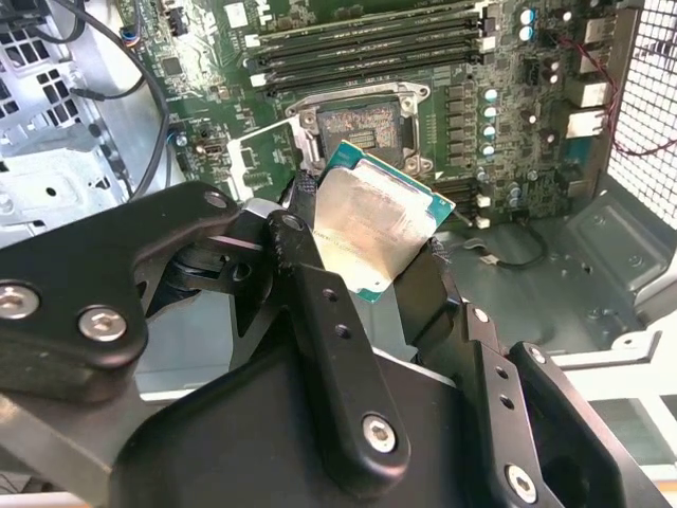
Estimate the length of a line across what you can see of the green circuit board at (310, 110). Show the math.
Real size: about 27.9 cm
Edges: (170, 110), (570, 110)
Size in pixels = 570 - 170 = 400 px
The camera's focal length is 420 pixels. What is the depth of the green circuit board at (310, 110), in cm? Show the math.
Depth = focal length * real size / size in pixels = 420 * 27.9 / 400 = 29.3 cm
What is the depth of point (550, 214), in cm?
34.7
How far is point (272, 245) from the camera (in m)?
0.103
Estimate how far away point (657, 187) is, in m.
0.236
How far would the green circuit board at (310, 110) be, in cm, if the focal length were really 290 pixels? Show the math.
Depth = focal length * real size / size in pixels = 290 * 27.9 / 400 = 20.2 cm
